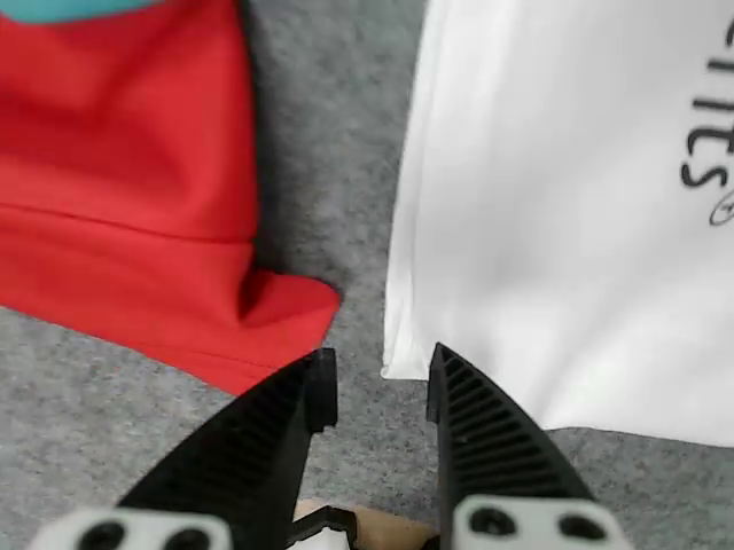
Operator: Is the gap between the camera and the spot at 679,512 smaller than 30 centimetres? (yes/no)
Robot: yes
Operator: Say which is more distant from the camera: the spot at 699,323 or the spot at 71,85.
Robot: the spot at 699,323
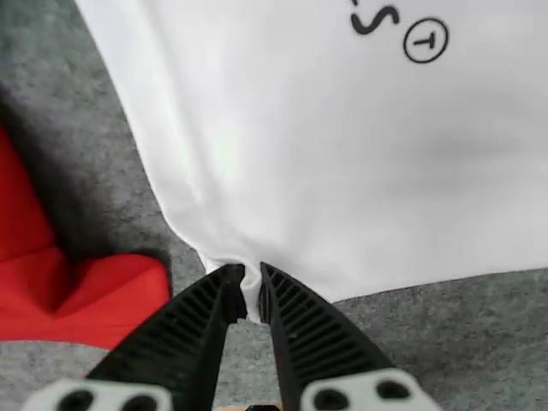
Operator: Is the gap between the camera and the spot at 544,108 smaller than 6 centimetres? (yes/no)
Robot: no
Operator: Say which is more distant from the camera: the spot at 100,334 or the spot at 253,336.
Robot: the spot at 253,336
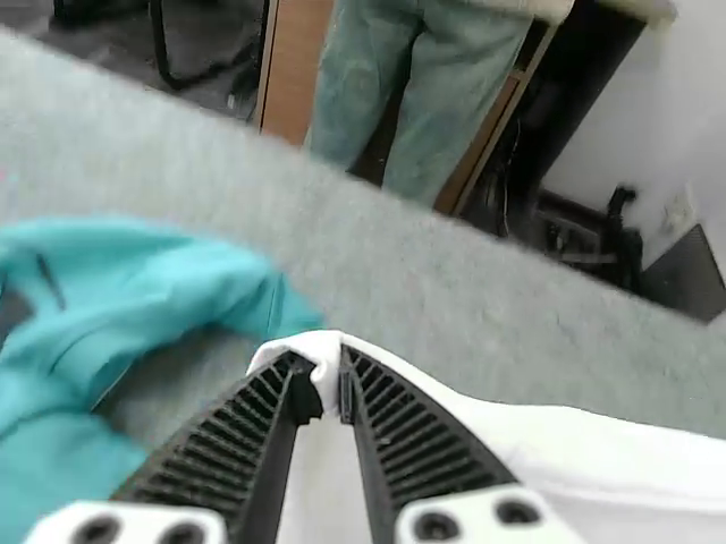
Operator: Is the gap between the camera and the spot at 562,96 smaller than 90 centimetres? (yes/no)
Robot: no
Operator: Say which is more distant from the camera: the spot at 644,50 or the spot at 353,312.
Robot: the spot at 644,50
